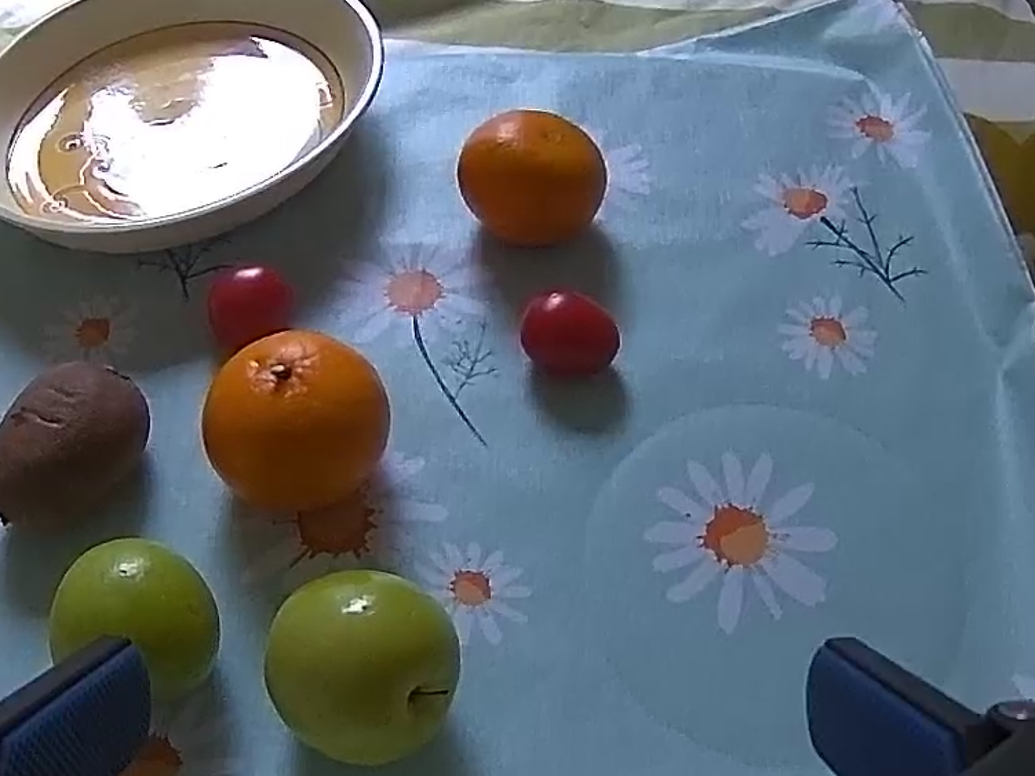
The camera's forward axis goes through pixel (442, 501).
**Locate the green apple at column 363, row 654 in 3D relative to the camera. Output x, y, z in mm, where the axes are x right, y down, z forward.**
[-28, 66, 264]

